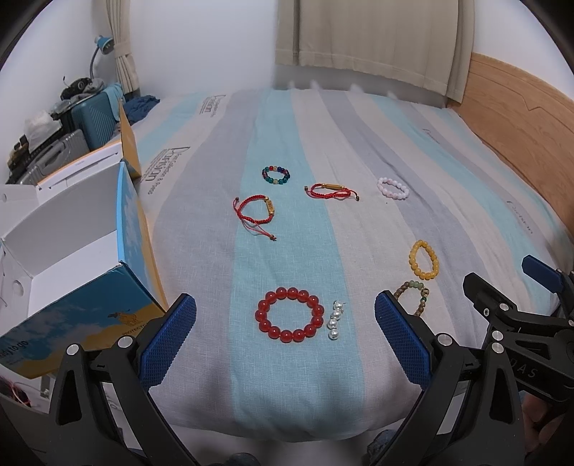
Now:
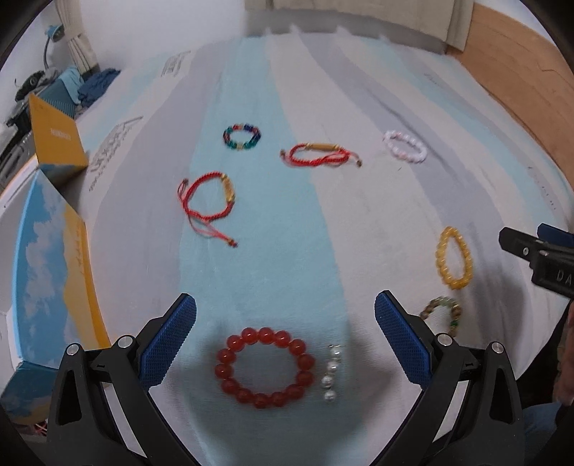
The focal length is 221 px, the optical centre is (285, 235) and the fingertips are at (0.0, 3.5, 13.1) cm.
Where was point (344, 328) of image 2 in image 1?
[344, 291]
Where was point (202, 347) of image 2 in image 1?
[247, 299]
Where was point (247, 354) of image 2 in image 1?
[278, 305]
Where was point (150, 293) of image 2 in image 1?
[213, 262]
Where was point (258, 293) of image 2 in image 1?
[288, 268]
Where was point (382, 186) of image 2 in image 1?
[372, 213]
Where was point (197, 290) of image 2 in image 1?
[247, 264]
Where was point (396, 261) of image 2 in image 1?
[380, 257]
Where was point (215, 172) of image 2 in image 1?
[260, 195]
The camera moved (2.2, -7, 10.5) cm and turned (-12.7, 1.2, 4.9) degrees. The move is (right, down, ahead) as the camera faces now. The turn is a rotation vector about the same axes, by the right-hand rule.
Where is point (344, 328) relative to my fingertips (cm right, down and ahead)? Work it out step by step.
Match in image 1: (344, 291)
Lens distortion: small
With the camera's turn undone = (344, 291) rotated by (12.7, -1.2, -4.9) degrees = (340, 236)
Disparity in y = 236 - 328 = -92 px
Pixels from centre = 236 - 235 = 1 px
Depth = (focal length * move down - pixels from centre * move ahead) / disparity = (221 * (-7) - 1 * 10.5) / (-92) = (-1547 - 10.5) / (-92) = -1557.5 / (-92) = 16.9 cm
Right of the camera ≈ 5.0 cm
Down from the camera ≈ 7.8 cm
From the fingertips = (right, down, depth) - fingertips = (5.0, 7.8, 16.9) - (0.0, 3.5, 13.1) = (5.0, 4.3, 3.8) cm
Between the fingers? no
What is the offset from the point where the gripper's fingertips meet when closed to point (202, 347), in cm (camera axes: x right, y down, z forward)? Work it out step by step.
Match in image 1: (247, 299)
Lens distortion: too large to triangulate
Depth ≈ 15.4 cm
Right of the camera ≈ -6.8 cm
Down from the camera ≈ 9.1 cm
From the fingertips = (right, down, depth) - fingertips = (-6.8, 9.1, 15.4) - (0.0, 3.5, 13.1) = (-6.8, 5.6, 2.3) cm
Between the fingers? no
